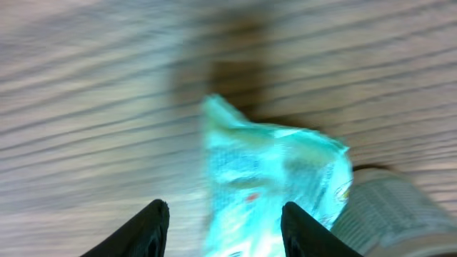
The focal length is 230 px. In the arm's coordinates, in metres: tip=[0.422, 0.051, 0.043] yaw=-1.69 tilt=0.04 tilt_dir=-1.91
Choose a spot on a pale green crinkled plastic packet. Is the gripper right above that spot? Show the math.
Pale green crinkled plastic packet: pixel (278, 164)
Where the gripper would land: (224, 184)
Error right in the image ≈ 0.026 m
Error up in the image ≈ 0.010 m
Image right, in the arm's axes = (cos(yaw), sin(yaw)) = (cos(-1.69), sin(-1.69)) = (-0.119, -0.993)
Image up, in the arm's axes = (-sin(yaw), cos(yaw)) = (0.993, -0.119)
Move = error right × image right + error up × image up = 0.026 × (-0.119, -0.993) + 0.010 × (0.993, -0.119) = (0.007, -0.027) m
Target = tip + move = (0.422, 0.051) + (0.007, -0.027) = (0.429, 0.024) m
Distance to move = √(0.007² + (-0.027)²) = 0.028 m
Lined up (within 0.02 m)? 0.028 ≥ 0.02, so no
